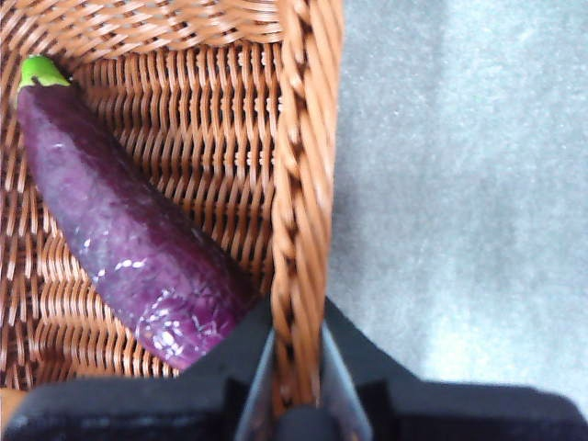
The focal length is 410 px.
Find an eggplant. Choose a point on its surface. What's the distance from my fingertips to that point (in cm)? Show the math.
Where the fingertips would meet: at (300, 299), depth ≈ 13.4 cm
Eggplant: at (170, 284), depth ≈ 14.5 cm
Forward = object depth - fingertip depth = 14.5 - 13.4 = 1.1 cm
Right of the fingertips ≈ -4.6 cm
Down from the fingertips ≈ -0.3 cm
Distance = √(forward² + right² + down²) = √(1.1² + (-4.6)² + (-0.3)²) = 4.7 cm
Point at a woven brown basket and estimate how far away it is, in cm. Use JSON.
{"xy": [215, 91], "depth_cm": 17.4}
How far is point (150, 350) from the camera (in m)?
0.148
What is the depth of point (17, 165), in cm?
20.0
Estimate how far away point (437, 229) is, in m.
0.157
